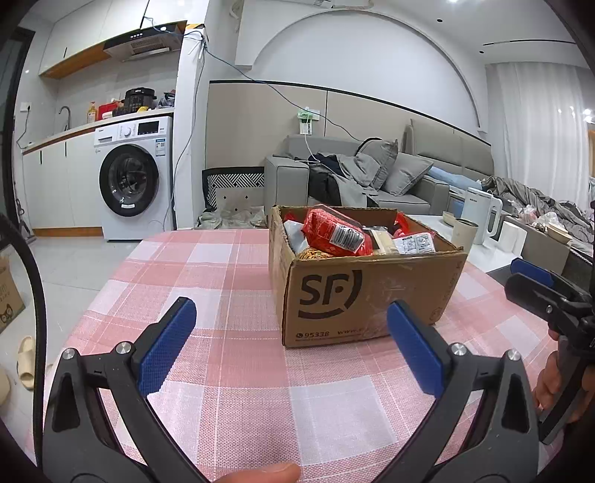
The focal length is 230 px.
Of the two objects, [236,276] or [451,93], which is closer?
[236,276]

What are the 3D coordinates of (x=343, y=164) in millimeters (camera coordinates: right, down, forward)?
(480, -625, 2040)

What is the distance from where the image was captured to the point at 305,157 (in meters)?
2.372

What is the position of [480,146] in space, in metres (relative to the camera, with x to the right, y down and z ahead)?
(3.324, -1.502, 2.790)

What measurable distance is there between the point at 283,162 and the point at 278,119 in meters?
0.828

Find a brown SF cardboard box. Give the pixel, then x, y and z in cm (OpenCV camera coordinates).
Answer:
(357, 297), at (7.5, 7.5, 24.5)

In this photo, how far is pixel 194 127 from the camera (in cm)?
172.3

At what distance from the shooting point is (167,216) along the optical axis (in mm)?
1797

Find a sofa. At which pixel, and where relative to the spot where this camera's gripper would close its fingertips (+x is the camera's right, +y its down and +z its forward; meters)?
(401, 202), offset (0.993, -0.295, 1.763)

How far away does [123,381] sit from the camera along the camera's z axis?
0.153 feet

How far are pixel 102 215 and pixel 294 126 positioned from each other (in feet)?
7.332

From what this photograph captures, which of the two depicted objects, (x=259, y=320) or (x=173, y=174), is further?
(x=173, y=174)

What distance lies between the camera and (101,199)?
1.538m

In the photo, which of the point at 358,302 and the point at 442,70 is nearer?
the point at 358,302

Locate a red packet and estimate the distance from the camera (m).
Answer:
(335, 232), 0.260 m

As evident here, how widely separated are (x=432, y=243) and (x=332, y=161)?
190.2 centimetres

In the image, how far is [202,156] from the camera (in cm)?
220.9

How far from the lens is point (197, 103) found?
66.52 inches

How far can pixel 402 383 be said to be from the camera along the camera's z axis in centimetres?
21.5

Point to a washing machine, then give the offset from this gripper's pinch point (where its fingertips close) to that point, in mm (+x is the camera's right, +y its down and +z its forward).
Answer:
(134,178), offset (-1421, -509, 1544)

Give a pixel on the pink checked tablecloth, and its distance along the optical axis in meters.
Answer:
(231, 379), 0.222 meters

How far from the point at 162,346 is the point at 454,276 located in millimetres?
348
